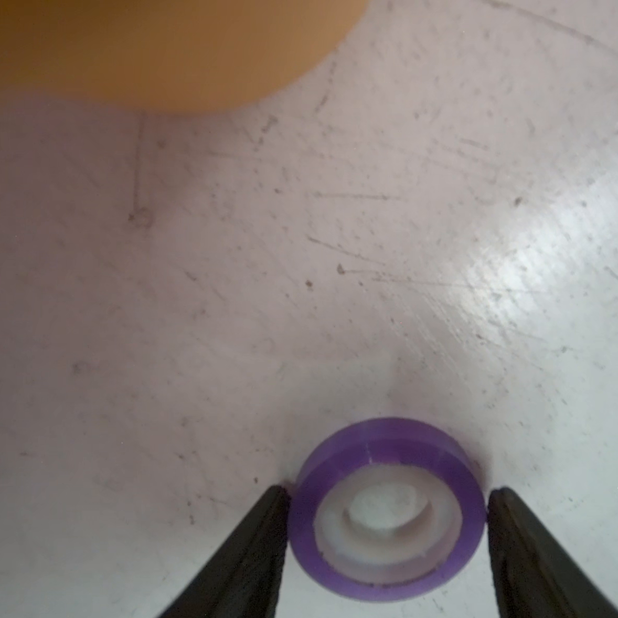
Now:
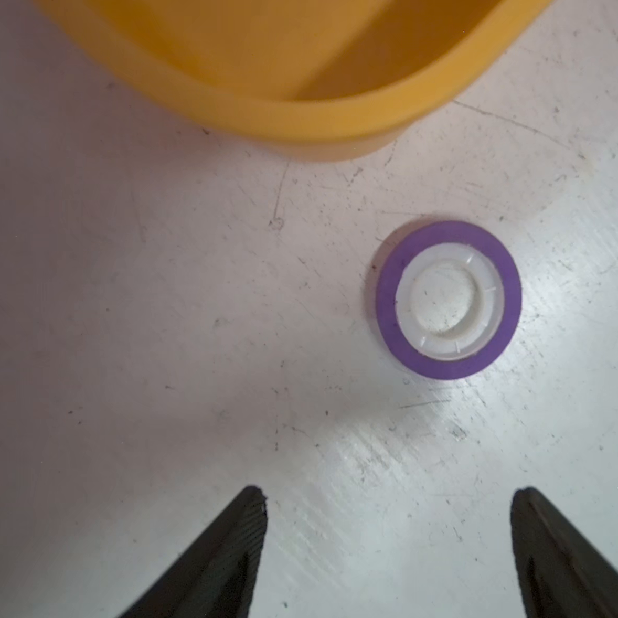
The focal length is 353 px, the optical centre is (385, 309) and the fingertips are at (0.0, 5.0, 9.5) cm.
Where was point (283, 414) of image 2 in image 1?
[195, 483]
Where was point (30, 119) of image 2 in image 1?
out of view
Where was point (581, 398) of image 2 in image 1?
[615, 455]
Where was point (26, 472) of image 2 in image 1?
out of view
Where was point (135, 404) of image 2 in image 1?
out of view
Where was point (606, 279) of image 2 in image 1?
out of view
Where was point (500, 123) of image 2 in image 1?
[525, 24]
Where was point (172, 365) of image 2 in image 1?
[23, 426]
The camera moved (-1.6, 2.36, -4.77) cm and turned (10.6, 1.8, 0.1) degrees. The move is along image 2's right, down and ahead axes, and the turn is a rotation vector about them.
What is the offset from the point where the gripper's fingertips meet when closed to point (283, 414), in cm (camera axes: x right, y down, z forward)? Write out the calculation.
In image 1: (195, 483)
Lens distortion: small
With the camera's turn undone = (195, 483) rotated by (-10.6, -1.8, -0.1) degrees = (156, 578)
Shift in y = 578 - 414 = 164 px
Pixels from centre = 578 - 309 = 269 px
Depth = (focal length * move down - pixels from centre * move ahead) / shift = (353 * 2.36 - 269 * (-4.77)) / 164 = (833.08 - (-1283.13)) / 164 = 2116.21 / 164 = 12.9 cm
Right of the camera ~ -3.7 cm
Down from the camera ~ 3.6 cm
Offset = (right, down, depth) - fingertips = (-3.7, 3.6, 12.9) - (0.0, 5.0, 9.5) = (-3.7, -1.4, 3.4) cm
Would the fingertips close on that exact spot? no
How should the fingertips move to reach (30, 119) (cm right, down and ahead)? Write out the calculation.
In image 1: out of view, so can't triangulate
Depth by eye ~ 11.0 cm
Right of the camera ~ -11.1 cm
Down from the camera ~ -5.6 cm
Offset = (right, down, depth) - fingertips = (-11.1, -5.6, 11.0) - (0.0, 5.0, 9.5) = (-11.1, -10.6, 1.5) cm
Would the fingertips close on that exact spot? no
